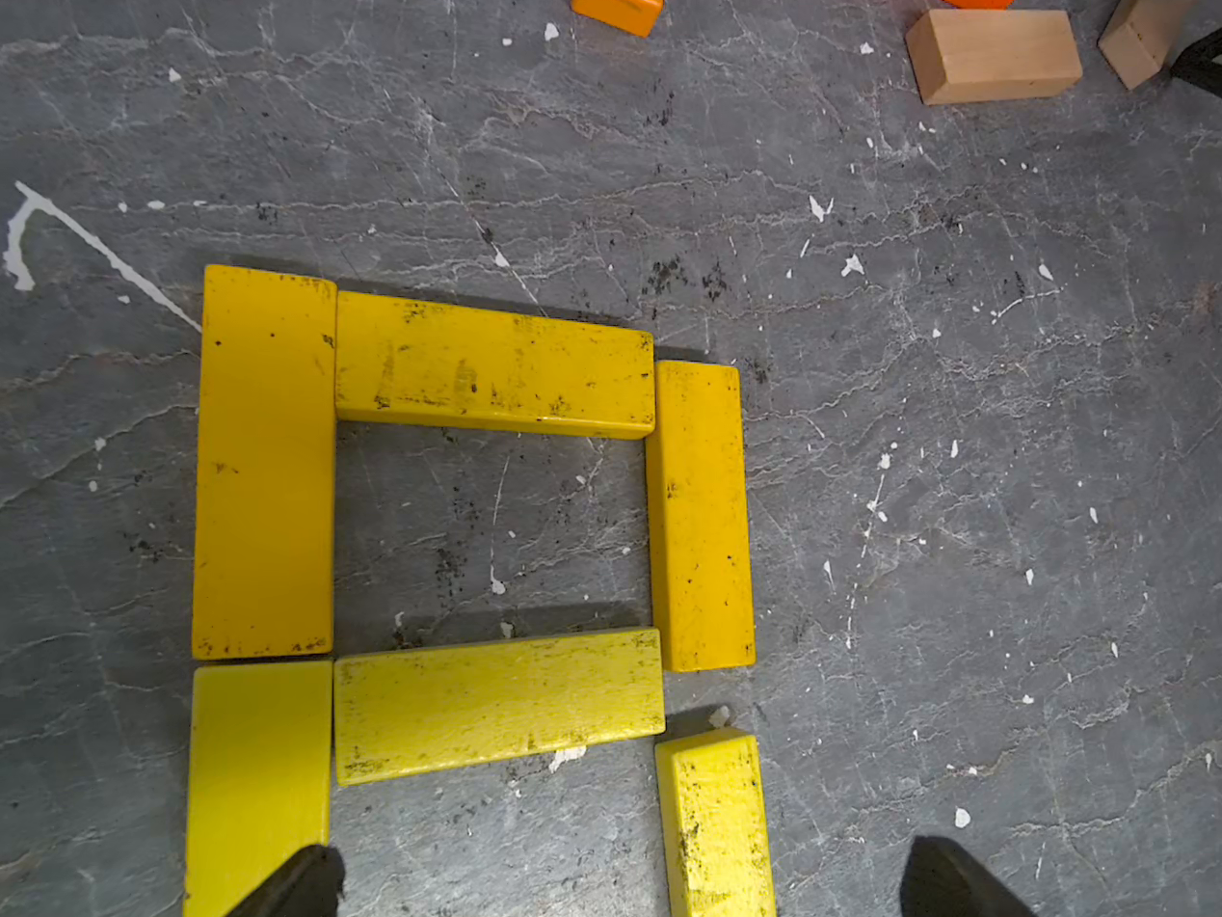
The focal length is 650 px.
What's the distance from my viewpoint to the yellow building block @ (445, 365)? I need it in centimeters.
The yellow building block @ (445, 365) sits about 17.6 centimeters away.
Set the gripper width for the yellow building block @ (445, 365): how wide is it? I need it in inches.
1.2 inches wide.
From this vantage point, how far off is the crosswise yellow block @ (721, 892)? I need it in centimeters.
Around 19.2 centimeters.
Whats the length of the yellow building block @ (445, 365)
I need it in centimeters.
Maybe 8.8 centimeters.
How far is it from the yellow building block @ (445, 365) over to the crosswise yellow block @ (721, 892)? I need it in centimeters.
Looks like 16.3 centimeters.
